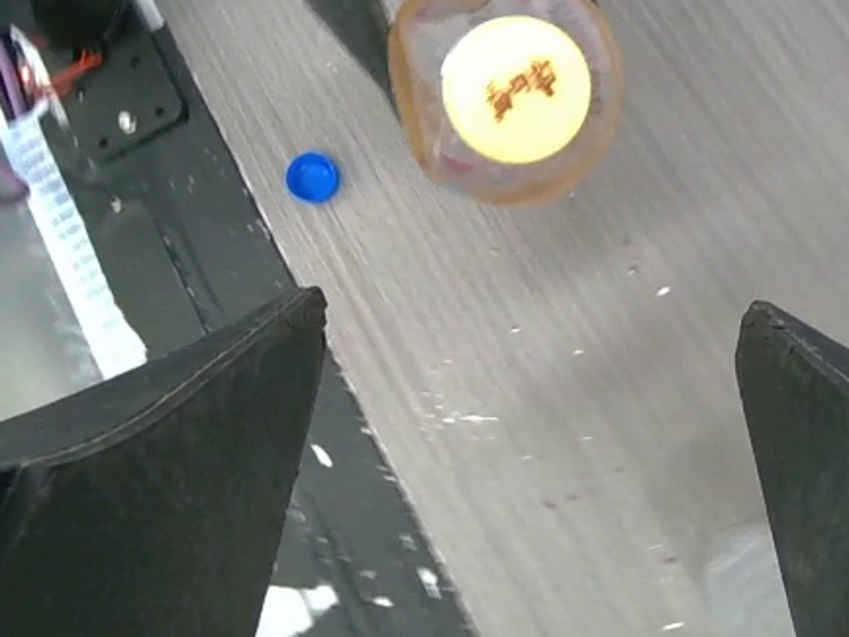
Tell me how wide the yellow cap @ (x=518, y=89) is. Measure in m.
Somewhere near 0.030 metres.
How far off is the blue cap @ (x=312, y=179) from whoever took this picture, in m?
Estimated at 0.474 metres.
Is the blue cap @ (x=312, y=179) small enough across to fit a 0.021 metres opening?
No
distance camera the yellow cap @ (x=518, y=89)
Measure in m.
Close to 0.154 metres.
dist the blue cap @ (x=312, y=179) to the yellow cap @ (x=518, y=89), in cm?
34.8 centimetres or so.
